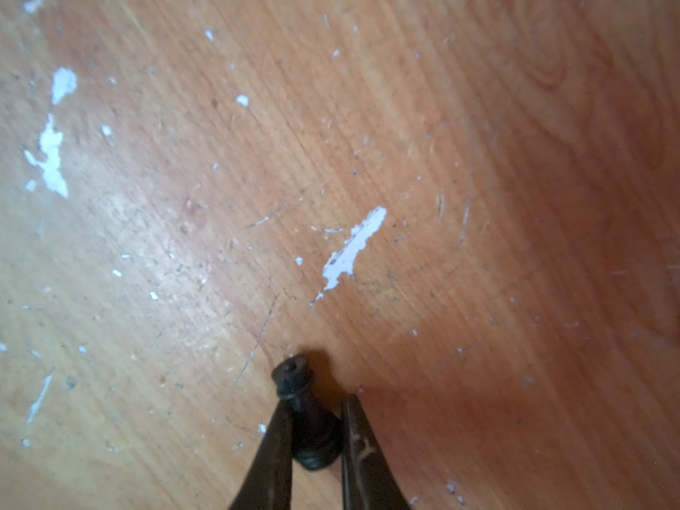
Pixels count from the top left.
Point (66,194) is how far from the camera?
7.9cm
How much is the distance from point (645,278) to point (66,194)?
17.9cm
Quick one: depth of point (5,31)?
6.9cm
